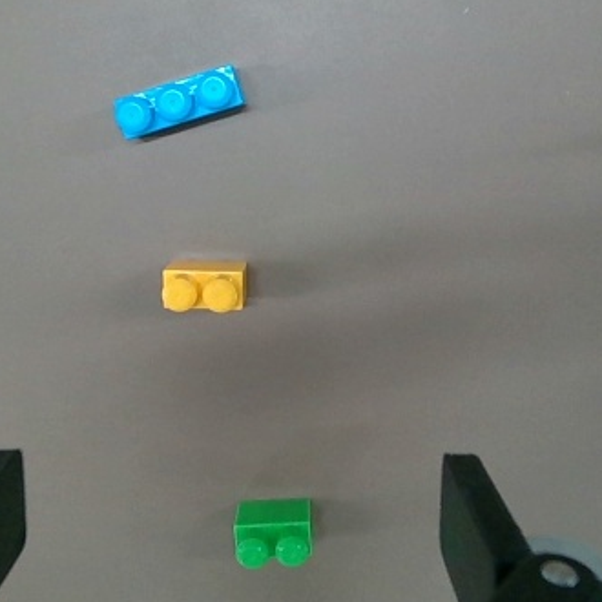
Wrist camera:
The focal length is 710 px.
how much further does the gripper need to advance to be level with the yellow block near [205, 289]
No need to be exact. 38 centimeters
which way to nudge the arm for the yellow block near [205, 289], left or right left
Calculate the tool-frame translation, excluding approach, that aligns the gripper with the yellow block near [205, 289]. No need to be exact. left by 5 centimeters; down by 4 centimeters
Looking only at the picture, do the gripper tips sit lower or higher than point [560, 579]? higher
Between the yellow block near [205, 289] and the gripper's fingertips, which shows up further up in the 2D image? the yellow block near [205, 289]
